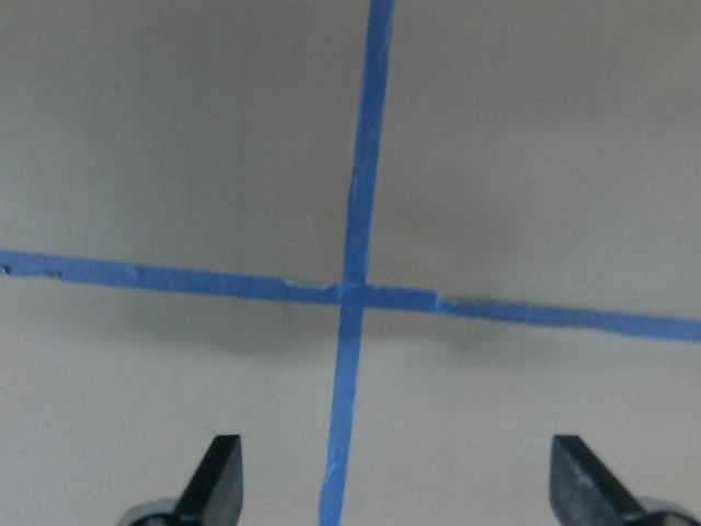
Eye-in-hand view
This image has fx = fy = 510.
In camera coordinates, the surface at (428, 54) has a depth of 8.7 in.
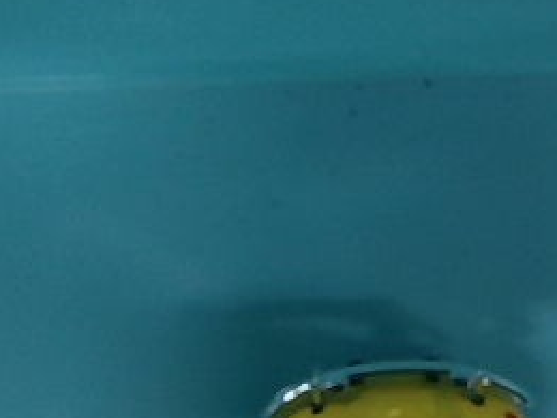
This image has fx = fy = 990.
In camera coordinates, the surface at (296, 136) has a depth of 6.5 in.
